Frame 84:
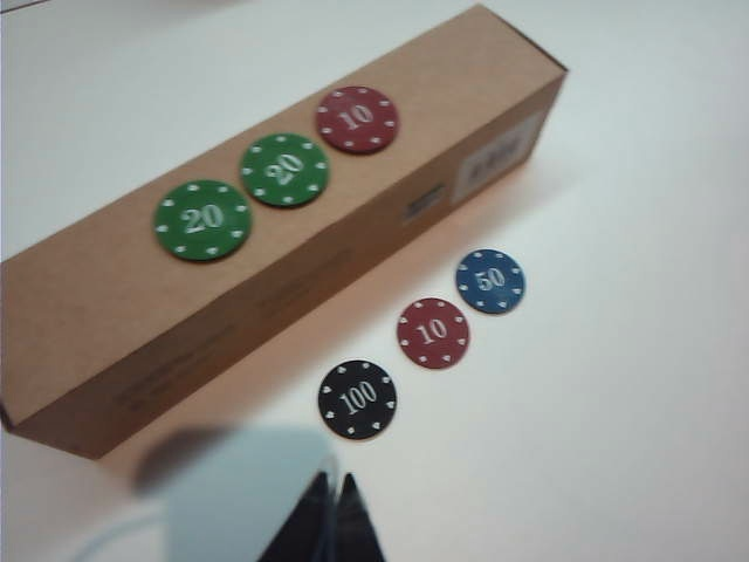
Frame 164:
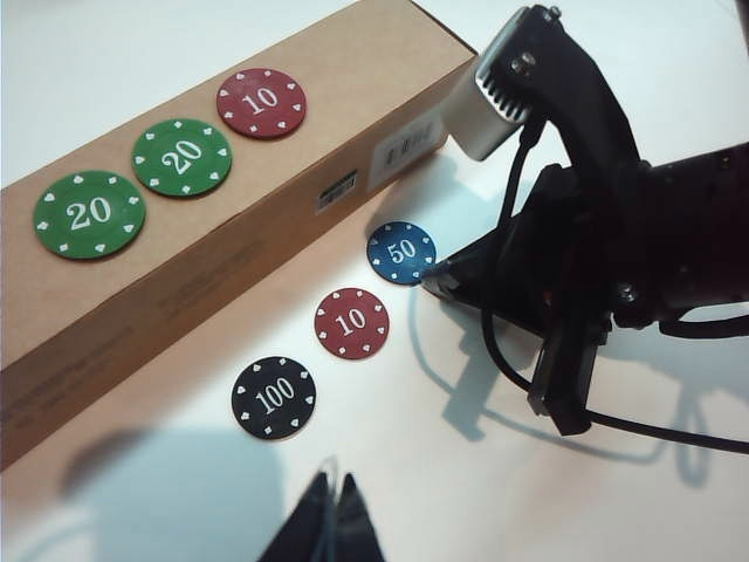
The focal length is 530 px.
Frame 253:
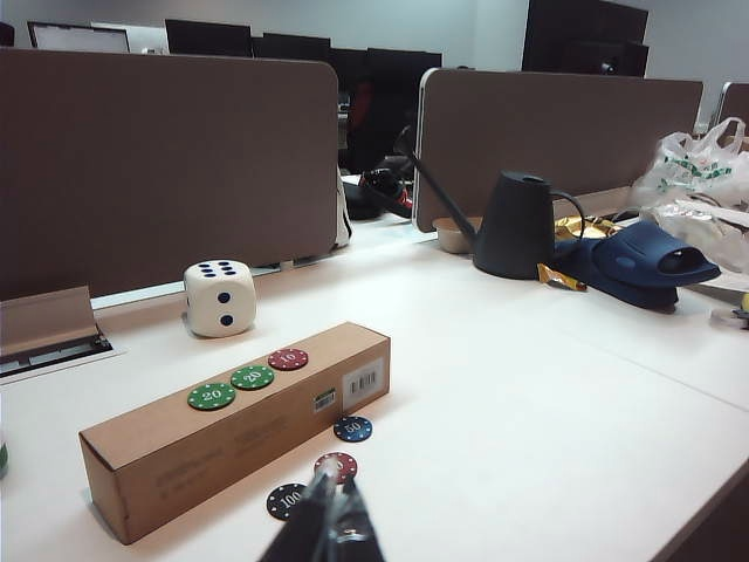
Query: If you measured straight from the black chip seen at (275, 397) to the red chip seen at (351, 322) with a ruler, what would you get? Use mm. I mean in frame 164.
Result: Roughly 52 millimeters.
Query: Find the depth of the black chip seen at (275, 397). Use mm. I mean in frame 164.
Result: Its depth is about 248 millimeters.
